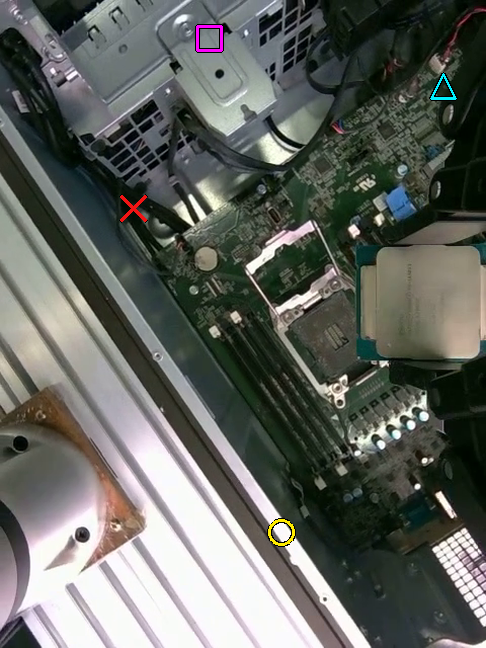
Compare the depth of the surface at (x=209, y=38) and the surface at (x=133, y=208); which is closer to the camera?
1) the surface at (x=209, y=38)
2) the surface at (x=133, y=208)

1

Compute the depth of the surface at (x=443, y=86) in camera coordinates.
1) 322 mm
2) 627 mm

1

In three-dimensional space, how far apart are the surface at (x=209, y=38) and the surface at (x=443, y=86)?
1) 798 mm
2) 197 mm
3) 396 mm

2

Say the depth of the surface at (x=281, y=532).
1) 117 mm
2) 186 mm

2

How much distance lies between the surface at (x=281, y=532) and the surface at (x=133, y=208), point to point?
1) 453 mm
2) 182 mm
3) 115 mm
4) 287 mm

4

